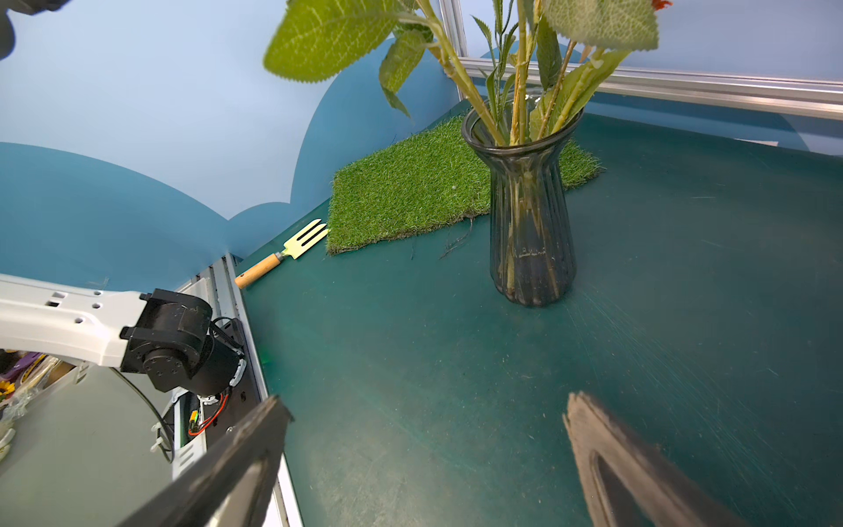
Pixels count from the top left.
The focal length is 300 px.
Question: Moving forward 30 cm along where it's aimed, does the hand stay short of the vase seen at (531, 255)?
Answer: no

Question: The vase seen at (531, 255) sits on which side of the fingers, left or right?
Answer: right

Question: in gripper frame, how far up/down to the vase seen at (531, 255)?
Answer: 5.8 cm down

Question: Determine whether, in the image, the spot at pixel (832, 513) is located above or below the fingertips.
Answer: below

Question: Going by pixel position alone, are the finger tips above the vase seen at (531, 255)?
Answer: no

